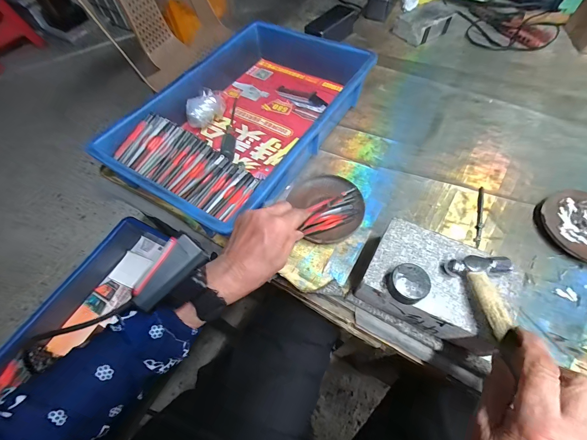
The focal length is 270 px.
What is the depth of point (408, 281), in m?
0.269
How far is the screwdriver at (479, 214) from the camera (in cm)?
38.7
